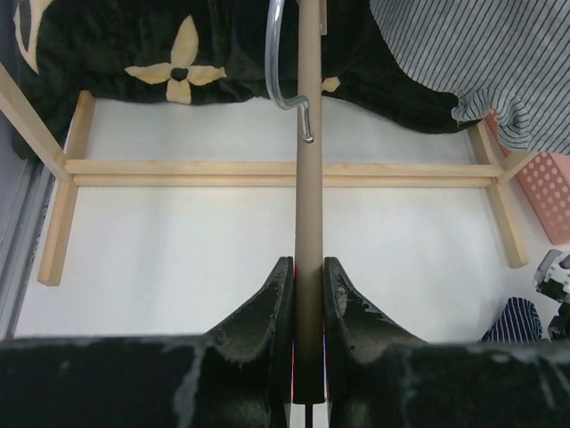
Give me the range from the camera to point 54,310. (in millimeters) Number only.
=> 443
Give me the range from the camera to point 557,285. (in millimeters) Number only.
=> 335
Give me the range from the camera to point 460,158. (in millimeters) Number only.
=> 590
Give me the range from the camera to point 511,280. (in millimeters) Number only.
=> 505
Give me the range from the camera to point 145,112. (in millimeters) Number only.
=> 572
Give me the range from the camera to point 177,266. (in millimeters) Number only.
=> 476
